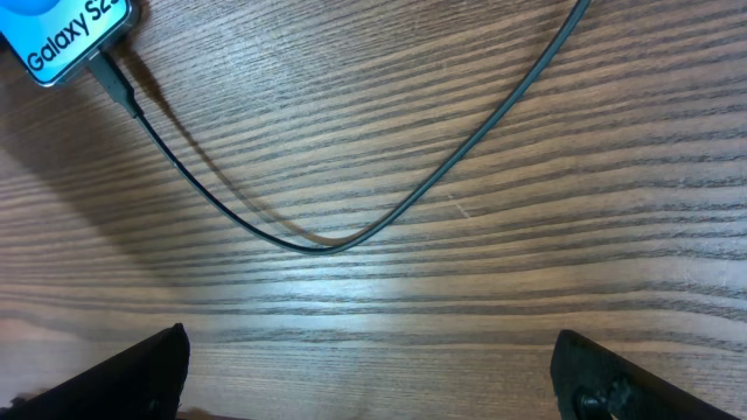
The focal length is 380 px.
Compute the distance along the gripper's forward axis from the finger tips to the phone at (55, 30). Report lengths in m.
Roughly 0.137 m ahead of the tips.

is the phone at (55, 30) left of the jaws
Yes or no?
yes

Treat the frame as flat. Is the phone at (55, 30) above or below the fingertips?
The phone at (55, 30) appears above the fingertips in the frame.

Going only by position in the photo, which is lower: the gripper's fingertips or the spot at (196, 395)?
The spot at (196, 395) is lower in the photo.

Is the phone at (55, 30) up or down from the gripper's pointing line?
It's up in the gripper's frame.

